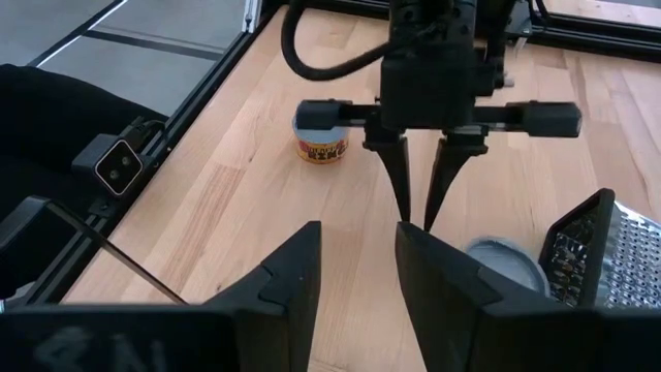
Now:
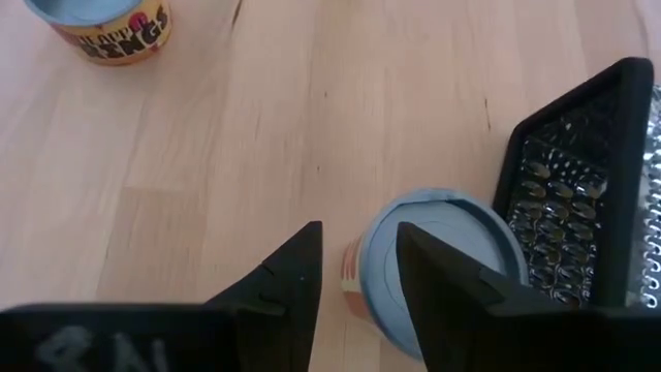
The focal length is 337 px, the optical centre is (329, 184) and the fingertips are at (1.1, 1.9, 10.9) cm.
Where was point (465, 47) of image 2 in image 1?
[517, 178]
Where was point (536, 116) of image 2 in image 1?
[561, 220]
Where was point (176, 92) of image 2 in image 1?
[348, 180]
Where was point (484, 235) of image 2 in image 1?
[527, 270]
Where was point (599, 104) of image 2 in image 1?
[590, 216]
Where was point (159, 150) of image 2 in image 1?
[338, 208]
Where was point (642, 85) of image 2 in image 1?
[608, 204]
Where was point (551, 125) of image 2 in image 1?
[568, 227]
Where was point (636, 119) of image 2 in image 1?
[603, 225]
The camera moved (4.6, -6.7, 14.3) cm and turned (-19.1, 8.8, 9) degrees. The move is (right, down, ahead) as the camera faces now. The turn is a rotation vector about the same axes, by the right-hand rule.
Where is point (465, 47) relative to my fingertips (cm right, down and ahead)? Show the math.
In image 1: (517, 178)
Lens distortion: small, but the point shifts too little to triangulate reliably
Depth ≈ 22.4 cm
Right of the camera = (x - centre x) × depth / focal length = (465 - 329) × 22.4 / 337 = 9.0 cm
Down from the camera = (y - centre y) × depth / focal length = (47 - 184) × 22.4 / 337 = -9.1 cm
From the fingertips = (right, down, depth) - fingertips = (9.0, -9.1, 22.4) - (1.1, 1.9, 10.9) = (7.9, -11.0, 11.5) cm
Would closing now pinch that exact spot? no
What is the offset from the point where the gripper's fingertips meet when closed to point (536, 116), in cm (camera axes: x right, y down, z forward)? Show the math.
In image 1: (561, 220)
Lens distortion: small
Without the rotation = (561, 220) rotated by (19.1, -8.8, -9) degrees = (492, 77)
Disparity in x = 492 - 536 = -44 px
Pixels from centre = 492 - 329 = 163 px
Depth = (focal length × move right - pixels from centre × move ahead) / disparity = (337 × 4.6 - 163 × 14.3) / (-44) = (1550.2 - 2330.9) / (-44) = -780.7 / (-44) = 17.7 cm
Right of the camera = (x - centre x) × depth / focal length = (536 - 329) × 17.7 / 337 = 10.9 cm
Down from the camera = (y - centre y) × depth / focal length = (116 - 184) × 17.7 / 337 = -3.6 cm
From the fingertips = (right, down, depth) - fingertips = (10.9, -3.6, 17.7) - (1.1, 1.9, 10.9) = (9.8, -5.5, 6.8) cm
Would closing now pinch that exact spot? no
